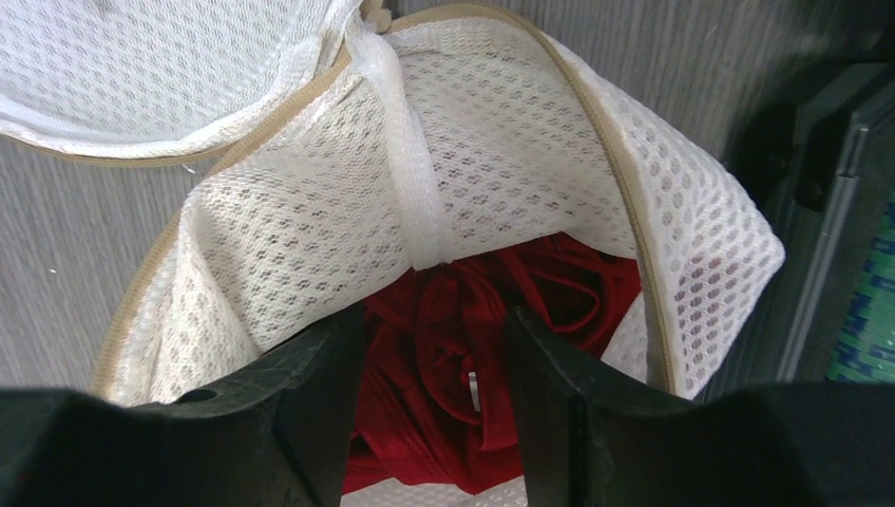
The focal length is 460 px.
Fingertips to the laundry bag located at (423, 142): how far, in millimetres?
It measures 65 millimetres.
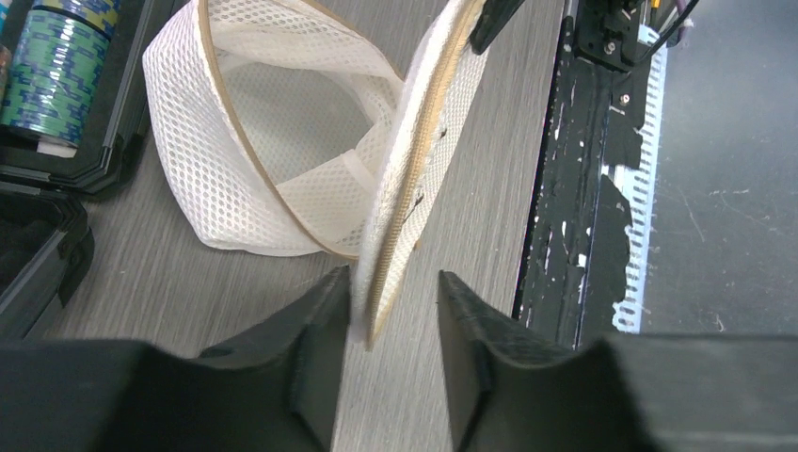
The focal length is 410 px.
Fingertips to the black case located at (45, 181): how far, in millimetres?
It measures 215 millimetres.
